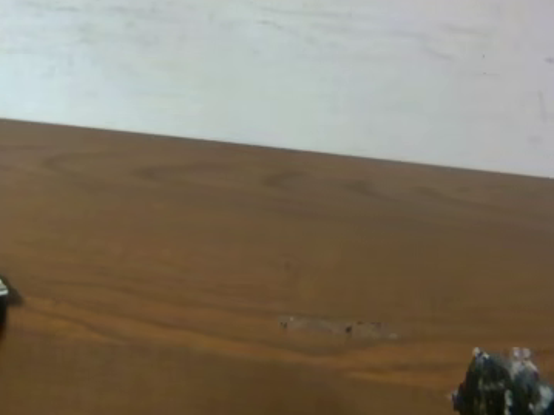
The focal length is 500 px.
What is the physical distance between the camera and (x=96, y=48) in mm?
560

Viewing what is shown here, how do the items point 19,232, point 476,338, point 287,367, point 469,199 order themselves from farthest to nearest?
point 469,199, point 19,232, point 476,338, point 287,367

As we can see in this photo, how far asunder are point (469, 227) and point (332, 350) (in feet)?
0.772

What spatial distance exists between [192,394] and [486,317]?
23.0cm

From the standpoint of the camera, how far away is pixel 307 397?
301 mm

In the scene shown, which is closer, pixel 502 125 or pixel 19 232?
pixel 19 232

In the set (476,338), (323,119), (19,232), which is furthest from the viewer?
(323,119)

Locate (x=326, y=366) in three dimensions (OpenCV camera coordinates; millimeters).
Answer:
(30, 102, 325)

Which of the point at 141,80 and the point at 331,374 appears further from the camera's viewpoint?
the point at 141,80

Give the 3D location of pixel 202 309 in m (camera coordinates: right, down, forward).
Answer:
(-0.053, 0.073, 0.353)

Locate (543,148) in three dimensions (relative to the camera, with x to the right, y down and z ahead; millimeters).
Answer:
(298, -65, 621)

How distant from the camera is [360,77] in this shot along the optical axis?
0.581 meters

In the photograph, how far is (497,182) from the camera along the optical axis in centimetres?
60.9

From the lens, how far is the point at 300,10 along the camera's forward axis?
1.792 feet

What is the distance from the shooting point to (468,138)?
61.4 cm

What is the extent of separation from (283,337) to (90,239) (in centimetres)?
18.4

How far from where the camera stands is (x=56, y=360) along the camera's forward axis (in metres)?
0.291

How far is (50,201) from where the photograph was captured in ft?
1.465

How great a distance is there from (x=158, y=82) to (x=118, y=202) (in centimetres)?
18.6

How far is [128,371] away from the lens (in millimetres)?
294

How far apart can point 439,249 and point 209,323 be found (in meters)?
0.229

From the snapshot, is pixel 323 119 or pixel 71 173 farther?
pixel 323 119

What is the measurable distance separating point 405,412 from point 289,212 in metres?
0.227
